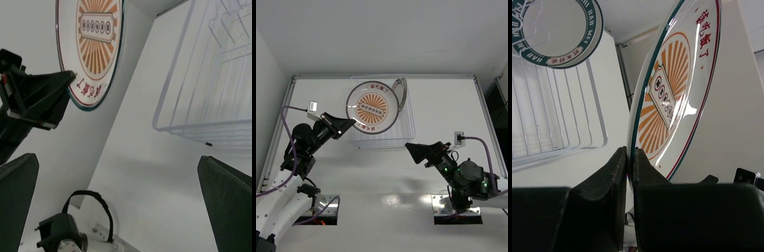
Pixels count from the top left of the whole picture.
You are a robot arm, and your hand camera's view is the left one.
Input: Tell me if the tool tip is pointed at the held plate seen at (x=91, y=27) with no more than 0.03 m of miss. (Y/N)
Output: N.
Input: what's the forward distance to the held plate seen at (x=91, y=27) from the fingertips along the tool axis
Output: 0.197 m.
